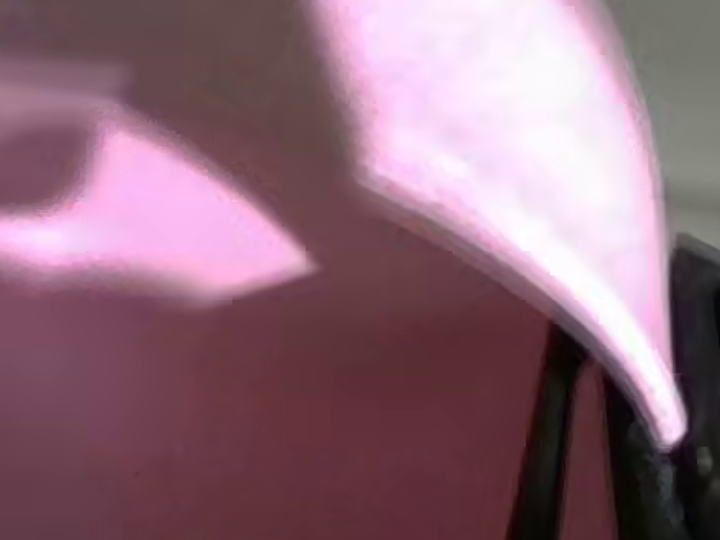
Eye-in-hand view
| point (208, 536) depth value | 18 cm |
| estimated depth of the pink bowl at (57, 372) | 18 cm |
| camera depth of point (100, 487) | 18 cm |
